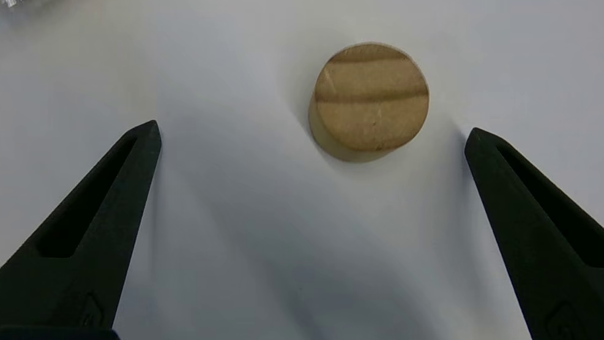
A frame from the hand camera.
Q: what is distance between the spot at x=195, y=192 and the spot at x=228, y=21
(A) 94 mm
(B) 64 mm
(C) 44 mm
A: B
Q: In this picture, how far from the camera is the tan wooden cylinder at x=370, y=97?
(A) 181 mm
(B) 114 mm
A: B
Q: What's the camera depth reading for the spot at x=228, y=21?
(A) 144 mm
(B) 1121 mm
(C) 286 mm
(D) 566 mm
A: A
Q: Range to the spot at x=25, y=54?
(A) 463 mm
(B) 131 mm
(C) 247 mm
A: B
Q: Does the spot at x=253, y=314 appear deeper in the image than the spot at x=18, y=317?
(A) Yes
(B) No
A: A
